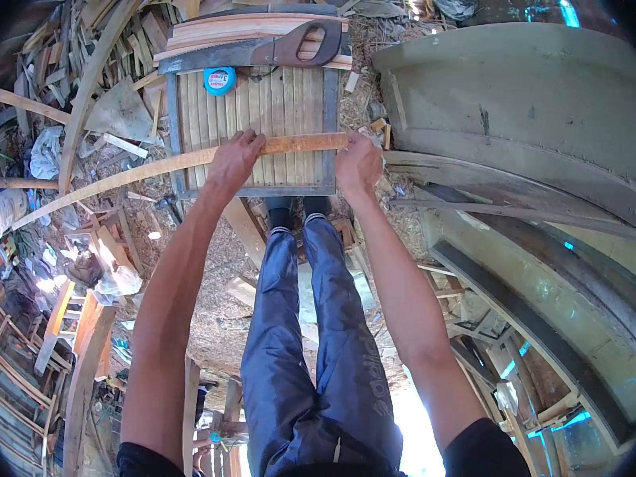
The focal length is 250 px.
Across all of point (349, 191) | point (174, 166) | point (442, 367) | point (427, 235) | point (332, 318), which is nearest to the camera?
point (442, 367)

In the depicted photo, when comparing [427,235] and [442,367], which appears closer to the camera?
[442,367]

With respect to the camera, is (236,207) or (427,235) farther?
(427,235)

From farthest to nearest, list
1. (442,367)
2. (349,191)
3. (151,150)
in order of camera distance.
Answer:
(151,150), (349,191), (442,367)

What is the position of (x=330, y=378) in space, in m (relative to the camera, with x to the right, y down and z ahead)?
(0.026, 0.281, 0.432)

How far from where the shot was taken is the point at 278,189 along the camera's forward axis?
48.5 centimetres

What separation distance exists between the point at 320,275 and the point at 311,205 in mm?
267

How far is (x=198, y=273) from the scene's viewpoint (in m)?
0.277

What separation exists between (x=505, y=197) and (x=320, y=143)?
0.458 meters

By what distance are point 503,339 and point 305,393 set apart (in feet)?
4.764

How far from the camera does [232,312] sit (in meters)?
1.169

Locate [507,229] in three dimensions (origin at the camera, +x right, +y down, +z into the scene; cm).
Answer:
(50.9, -3.0, 51.2)

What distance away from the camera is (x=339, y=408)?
0.376 metres

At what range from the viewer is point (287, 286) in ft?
2.188

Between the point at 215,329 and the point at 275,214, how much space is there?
0.888 metres

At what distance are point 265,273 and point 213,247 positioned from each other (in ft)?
1.309

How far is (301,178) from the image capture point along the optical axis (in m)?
0.485

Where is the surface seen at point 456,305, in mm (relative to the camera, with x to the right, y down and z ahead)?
(660, 313, 1000)

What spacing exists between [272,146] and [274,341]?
420 millimetres

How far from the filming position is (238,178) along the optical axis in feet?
1.161

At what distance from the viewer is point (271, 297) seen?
63.2cm

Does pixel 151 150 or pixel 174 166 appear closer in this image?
pixel 174 166

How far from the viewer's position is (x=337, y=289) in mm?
567
